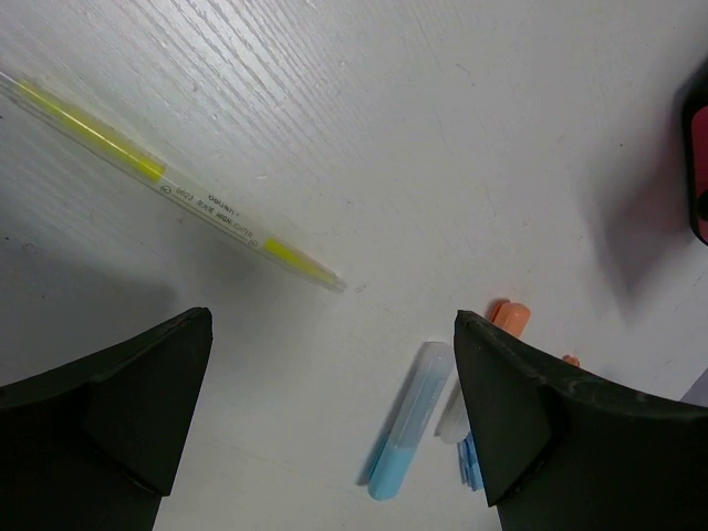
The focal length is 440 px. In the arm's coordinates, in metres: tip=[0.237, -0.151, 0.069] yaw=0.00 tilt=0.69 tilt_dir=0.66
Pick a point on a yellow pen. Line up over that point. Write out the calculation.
Yellow pen: at (64, 116)
Spot straight below the gripper: (264, 257)
Error right in the image ≈ -0.060 m
Error up in the image ≈ 0.064 m
Image right, in the arm's axes = (cos(yaw), sin(yaw)) = (cos(0.00), sin(0.00)) = (1.000, 0.000)
Image up, in the arm's axes = (-sin(yaw), cos(yaw)) = (0.000, 1.000)
Move = error right × image right + error up × image up = -0.060 × (1.000, 0.000) + 0.064 × (0.000, 1.000) = (-0.060, 0.064) m
Goal = tip + move = (0.237, -0.151) + (-0.060, 0.064) = (0.177, -0.087) m
Distance to move = √((-0.060)² + 0.064²) = 0.088 m
Already lined up (within 0.02 m)? 0.088 ≥ 0.02, so no
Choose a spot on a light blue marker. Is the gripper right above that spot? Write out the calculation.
Light blue marker: at (436, 356)
Spot straight below the gripper: (264, 257)
Error right in the image ≈ 0.103 m
Error up in the image ≈ -0.093 m
Image right, in the arm's axes = (cos(yaw), sin(yaw)) = (cos(0.00), sin(0.00)) = (1.000, 0.000)
Image up, in the arm's axes = (-sin(yaw), cos(yaw)) = (0.000, 1.000)
Move = error right × image right + error up × image up = 0.103 × (1.000, 0.000) + (-0.093) × (0.000, 1.000) = (0.103, -0.093) m
Goal = tip + move = (0.237, -0.151) + (0.103, -0.093) = (0.340, -0.244) m
Distance to move = √(0.103² + (-0.093)²) = 0.139 m
Lined up (within 0.02 m)? 0.139 ≥ 0.02, so no
